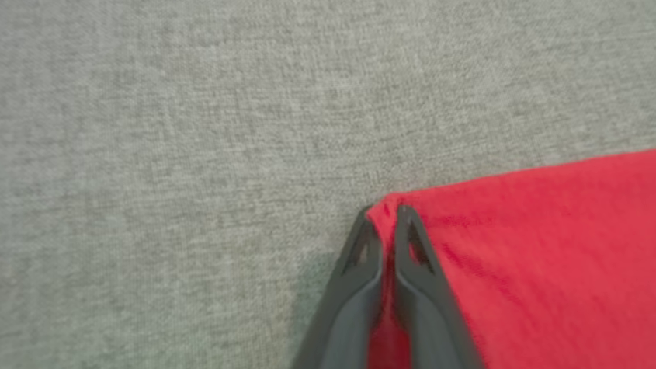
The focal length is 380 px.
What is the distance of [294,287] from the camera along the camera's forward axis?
3.27 inches

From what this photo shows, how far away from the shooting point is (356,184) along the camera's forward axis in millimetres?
89

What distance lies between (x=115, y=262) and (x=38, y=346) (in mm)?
22

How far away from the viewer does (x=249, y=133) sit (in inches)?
3.69

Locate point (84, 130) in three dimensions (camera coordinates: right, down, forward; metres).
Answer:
(-0.057, -0.013, 0.095)

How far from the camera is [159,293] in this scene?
0.275 feet

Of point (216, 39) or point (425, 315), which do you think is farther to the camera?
point (216, 39)

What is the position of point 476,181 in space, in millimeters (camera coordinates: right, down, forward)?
(36, -1, 90)

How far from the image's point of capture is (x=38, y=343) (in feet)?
0.268

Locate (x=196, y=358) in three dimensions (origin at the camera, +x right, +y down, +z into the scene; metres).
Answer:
(-0.027, 0.036, 0.080)

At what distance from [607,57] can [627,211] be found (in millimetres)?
45

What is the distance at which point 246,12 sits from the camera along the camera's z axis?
104 millimetres

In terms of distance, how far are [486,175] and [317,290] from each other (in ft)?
0.160

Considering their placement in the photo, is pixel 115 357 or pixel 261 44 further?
pixel 261 44

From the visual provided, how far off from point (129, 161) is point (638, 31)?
0.469 ft

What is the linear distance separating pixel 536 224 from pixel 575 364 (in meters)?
0.033

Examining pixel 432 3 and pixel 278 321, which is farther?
pixel 432 3

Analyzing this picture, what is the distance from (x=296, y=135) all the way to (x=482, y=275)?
0.181 feet

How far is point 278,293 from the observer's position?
8.3 cm

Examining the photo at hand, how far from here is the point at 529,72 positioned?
0.321 feet

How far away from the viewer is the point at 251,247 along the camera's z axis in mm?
86
